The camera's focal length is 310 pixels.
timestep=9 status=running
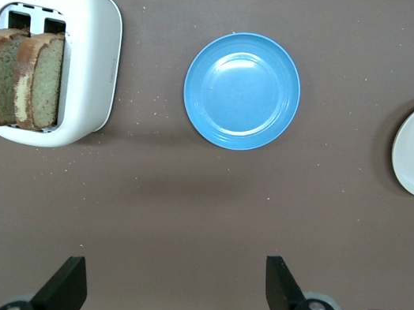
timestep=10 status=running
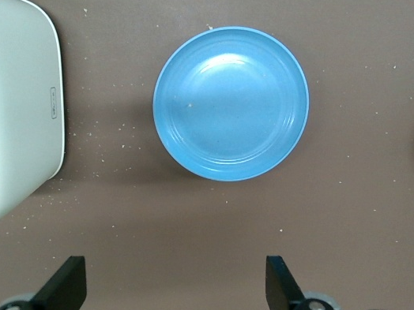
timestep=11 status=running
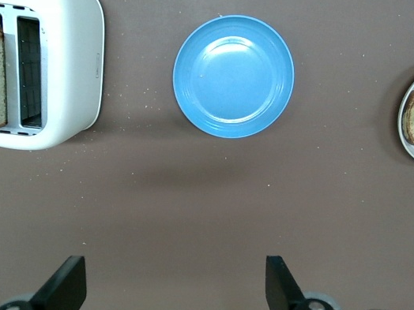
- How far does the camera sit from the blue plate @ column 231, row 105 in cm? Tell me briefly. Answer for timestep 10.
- Around 40.6 cm.
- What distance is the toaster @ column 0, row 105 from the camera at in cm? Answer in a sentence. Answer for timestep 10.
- The depth is 25.3 cm.
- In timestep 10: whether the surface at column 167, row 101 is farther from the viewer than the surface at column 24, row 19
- yes
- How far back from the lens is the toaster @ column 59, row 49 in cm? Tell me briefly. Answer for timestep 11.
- About 34.5 cm from the camera.
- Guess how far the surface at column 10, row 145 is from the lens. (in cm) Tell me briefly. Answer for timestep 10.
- About 27.2 cm.
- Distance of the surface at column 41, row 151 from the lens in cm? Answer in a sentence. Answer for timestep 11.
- The camera is 54.1 cm from the surface at column 41, row 151.
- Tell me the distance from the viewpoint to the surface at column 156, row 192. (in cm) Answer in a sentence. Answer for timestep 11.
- The depth is 57.8 cm.
